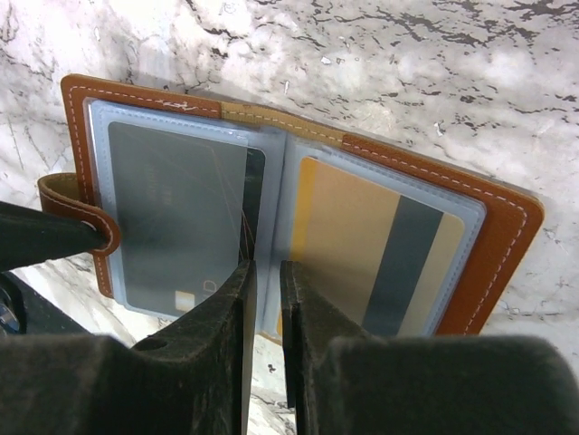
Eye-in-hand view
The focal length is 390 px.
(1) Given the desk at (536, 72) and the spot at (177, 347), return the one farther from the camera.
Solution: The desk at (536, 72) is the farther one.
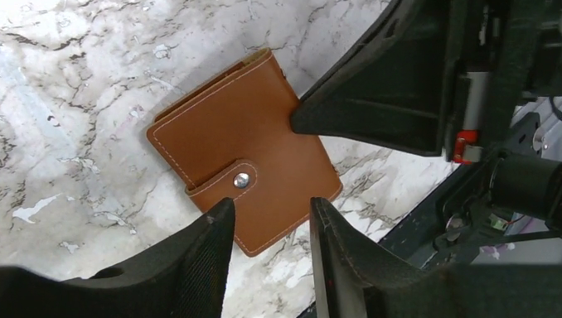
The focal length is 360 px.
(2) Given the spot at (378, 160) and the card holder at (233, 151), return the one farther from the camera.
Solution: The spot at (378, 160) is the farther one.
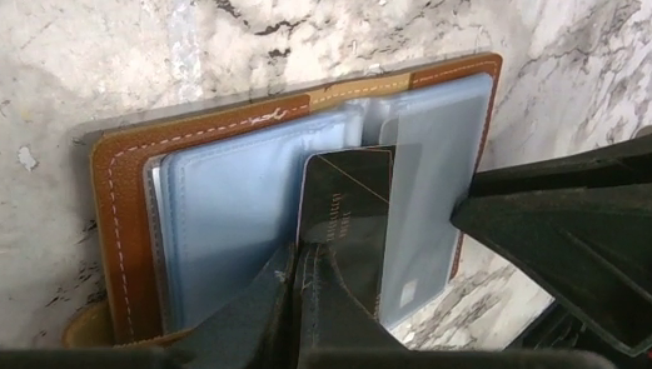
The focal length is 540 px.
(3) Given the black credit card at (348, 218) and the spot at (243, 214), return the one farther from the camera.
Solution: The black credit card at (348, 218) is the farther one.
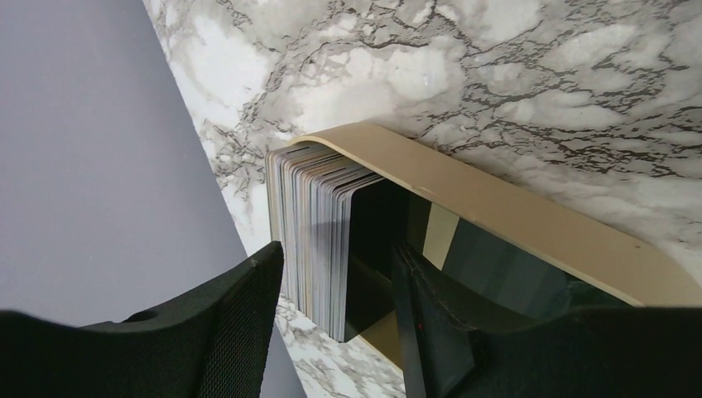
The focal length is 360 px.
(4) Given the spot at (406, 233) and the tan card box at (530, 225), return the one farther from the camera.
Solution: The spot at (406, 233) is the farther one.
